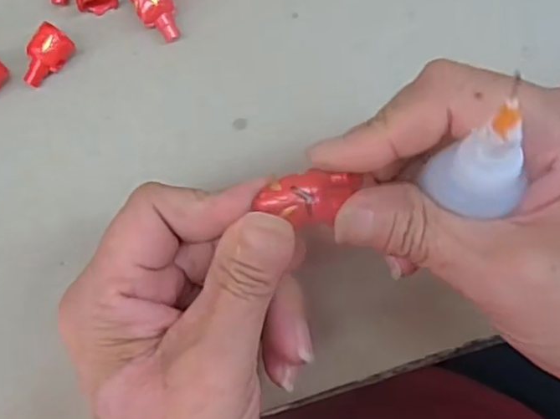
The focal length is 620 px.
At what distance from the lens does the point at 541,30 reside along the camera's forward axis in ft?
0.924

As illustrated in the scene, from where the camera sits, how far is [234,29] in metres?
0.265

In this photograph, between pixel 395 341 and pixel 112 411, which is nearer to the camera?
pixel 112 411

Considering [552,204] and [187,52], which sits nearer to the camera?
[552,204]

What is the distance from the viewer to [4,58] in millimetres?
249

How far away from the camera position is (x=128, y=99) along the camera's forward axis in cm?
25.6

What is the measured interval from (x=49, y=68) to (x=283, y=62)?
0.099 meters

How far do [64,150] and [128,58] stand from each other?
0.158ft

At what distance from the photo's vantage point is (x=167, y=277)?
0.201 metres

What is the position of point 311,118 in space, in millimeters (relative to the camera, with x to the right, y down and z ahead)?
(12, -39, 267)

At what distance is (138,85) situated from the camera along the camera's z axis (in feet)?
0.842

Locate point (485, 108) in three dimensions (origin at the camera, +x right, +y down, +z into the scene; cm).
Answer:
(5.3, -2.7, 17.3)

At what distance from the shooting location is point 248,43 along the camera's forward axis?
0.265m

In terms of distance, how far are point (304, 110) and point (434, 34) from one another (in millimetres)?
64

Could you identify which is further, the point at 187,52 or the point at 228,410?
the point at 187,52

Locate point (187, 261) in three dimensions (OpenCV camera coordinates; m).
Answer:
(-0.032, 0.017, 0.210)

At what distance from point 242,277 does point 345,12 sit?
0.448 feet

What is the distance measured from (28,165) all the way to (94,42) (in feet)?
0.197

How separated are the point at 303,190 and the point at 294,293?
4.1 centimetres

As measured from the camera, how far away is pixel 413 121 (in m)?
0.181

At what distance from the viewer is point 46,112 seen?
0.251m
